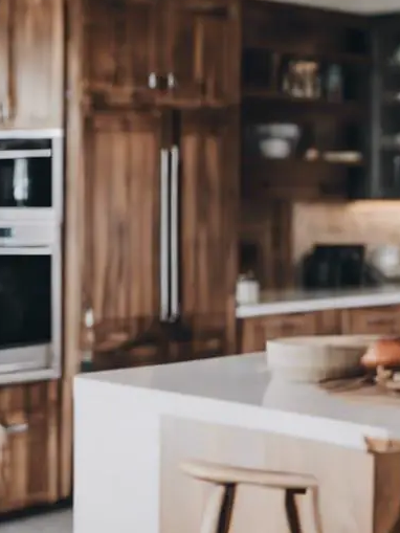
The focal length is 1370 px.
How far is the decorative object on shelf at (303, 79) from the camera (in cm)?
722.7
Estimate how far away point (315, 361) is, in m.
3.357
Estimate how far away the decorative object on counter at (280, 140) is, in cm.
711.3
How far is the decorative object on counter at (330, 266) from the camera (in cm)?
759.4
